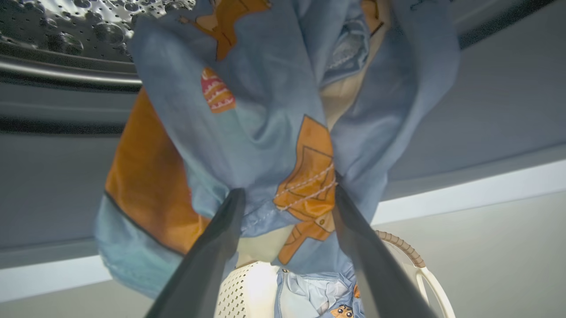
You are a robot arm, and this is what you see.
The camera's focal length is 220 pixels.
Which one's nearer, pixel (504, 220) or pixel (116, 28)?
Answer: pixel (116, 28)
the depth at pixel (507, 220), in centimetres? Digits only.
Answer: 42.9
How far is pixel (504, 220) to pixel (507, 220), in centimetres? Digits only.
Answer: 0.6
